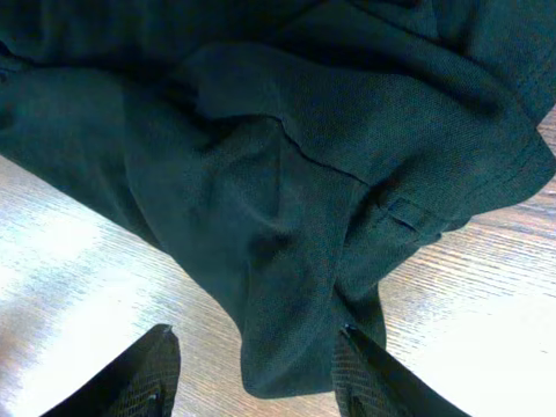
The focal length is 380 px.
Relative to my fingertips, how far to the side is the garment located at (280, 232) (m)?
Roughly 0.013 meters right.
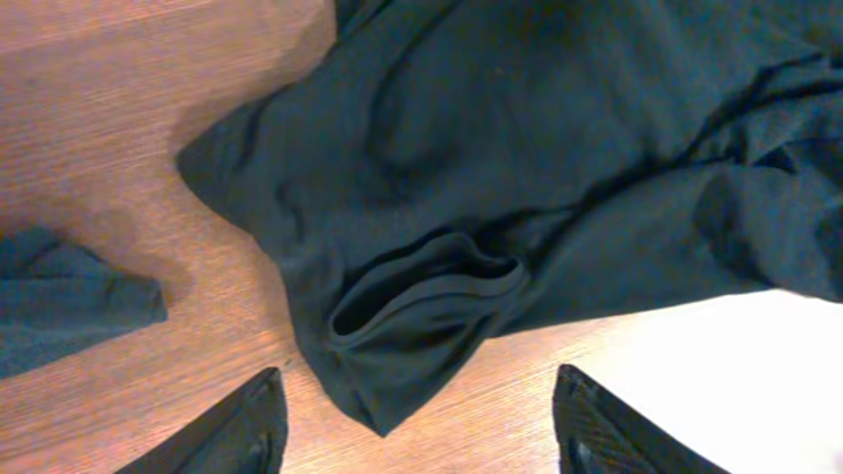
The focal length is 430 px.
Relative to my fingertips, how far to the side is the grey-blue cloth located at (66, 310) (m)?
Roughly 0.209 meters left.
